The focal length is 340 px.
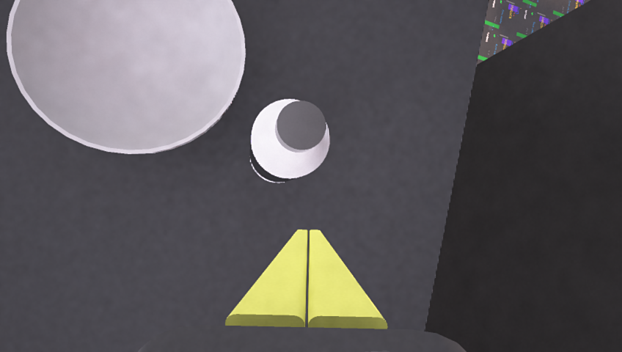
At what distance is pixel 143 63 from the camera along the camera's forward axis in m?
0.329

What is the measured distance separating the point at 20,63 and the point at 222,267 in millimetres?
234

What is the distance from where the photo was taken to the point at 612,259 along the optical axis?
49.4 centimetres

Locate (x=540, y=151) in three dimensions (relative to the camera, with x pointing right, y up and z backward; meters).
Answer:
(0.451, 0.048, -0.667)

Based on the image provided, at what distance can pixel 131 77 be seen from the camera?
32.6 cm

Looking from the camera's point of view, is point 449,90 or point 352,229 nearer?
point 352,229

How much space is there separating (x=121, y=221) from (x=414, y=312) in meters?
0.315

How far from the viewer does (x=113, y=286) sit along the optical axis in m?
0.316

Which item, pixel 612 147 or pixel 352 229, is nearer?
pixel 352 229

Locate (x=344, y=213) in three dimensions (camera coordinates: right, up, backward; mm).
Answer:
(36, -40, -362)

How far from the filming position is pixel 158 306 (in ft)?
1.059

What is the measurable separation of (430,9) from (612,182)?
40.2cm

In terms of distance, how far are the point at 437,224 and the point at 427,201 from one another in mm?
28

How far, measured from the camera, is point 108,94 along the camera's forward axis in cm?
31.9

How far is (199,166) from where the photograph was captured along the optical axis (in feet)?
1.106

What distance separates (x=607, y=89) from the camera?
0.566m
